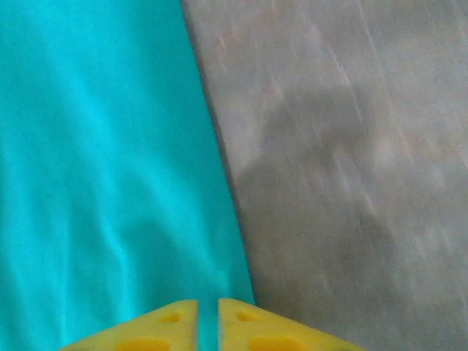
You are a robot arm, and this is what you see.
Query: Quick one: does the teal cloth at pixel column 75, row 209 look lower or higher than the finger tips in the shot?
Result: higher
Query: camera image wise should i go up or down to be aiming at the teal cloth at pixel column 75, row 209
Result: up
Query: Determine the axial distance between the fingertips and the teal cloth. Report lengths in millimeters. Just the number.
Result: 28
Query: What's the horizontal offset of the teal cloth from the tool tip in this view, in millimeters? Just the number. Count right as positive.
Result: -42
